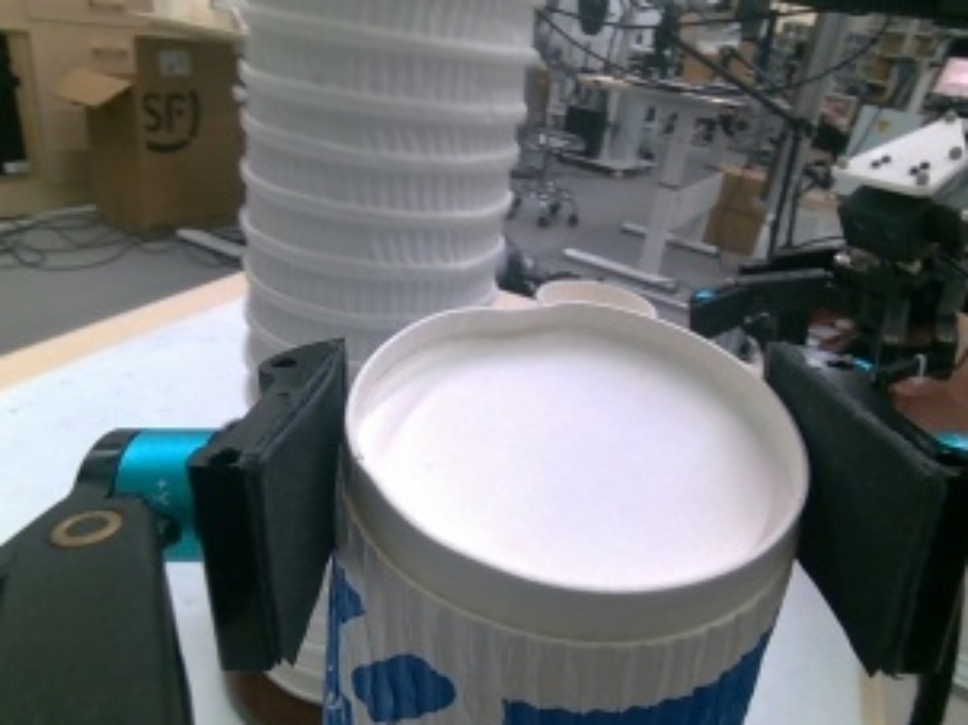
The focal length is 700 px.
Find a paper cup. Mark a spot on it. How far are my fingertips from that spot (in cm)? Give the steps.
Where the fingertips would meet: pixel (551, 428), depth ≈ 11.4 cm
Paper cup: pixel (573, 471), depth ≈ 9.1 cm
Ahead = object depth - fingertip depth = 9.1 - 11.4 = -2.3 cm
Right of the fingertips ≈ 0.1 cm
Down from the fingertips ≈ 0.4 cm
Straight-line distance = √(ahead² + right² + down²) = √((-2.3)² + 0.1² + 0.4²) = 2.3 cm
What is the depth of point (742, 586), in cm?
7.6
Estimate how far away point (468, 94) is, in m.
0.17
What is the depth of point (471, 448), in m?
0.09
